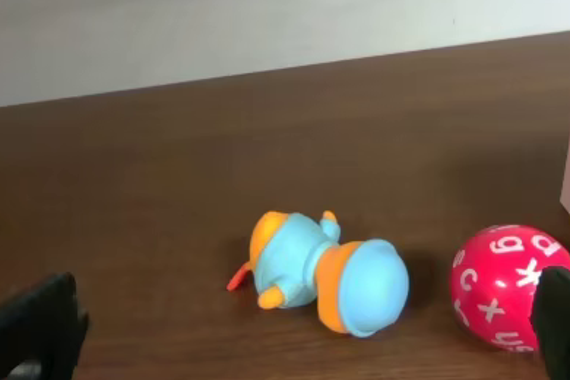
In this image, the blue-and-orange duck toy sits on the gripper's right.
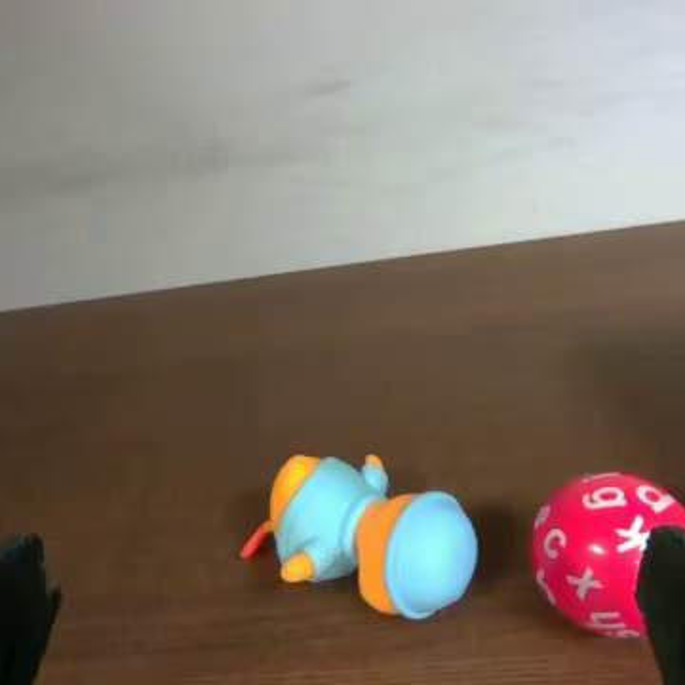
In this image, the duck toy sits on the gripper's right.
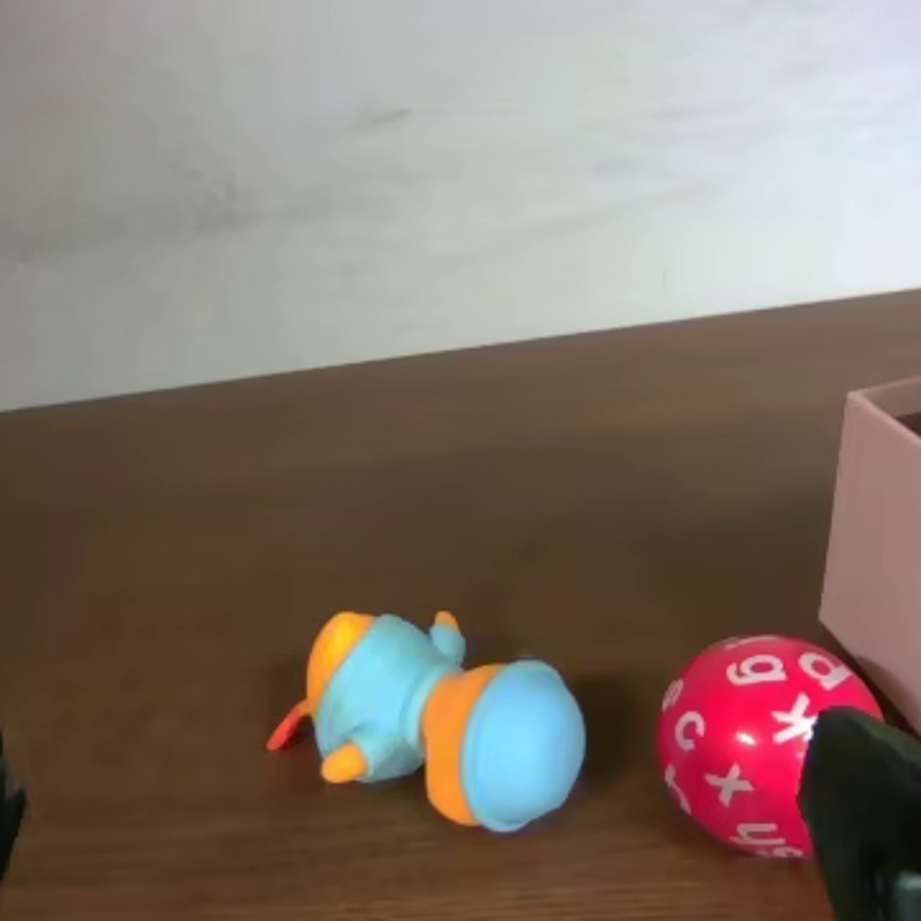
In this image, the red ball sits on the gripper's right.
